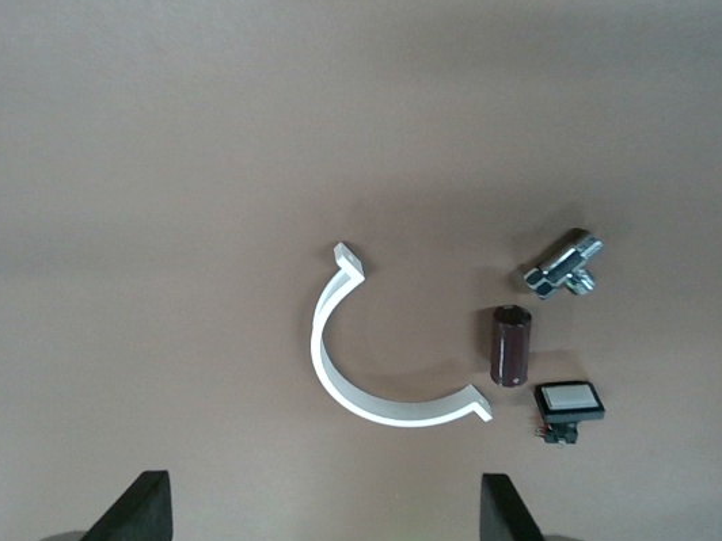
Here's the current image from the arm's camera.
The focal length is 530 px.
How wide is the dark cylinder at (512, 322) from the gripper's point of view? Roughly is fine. 1 in
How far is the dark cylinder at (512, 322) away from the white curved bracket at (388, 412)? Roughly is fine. 5 in
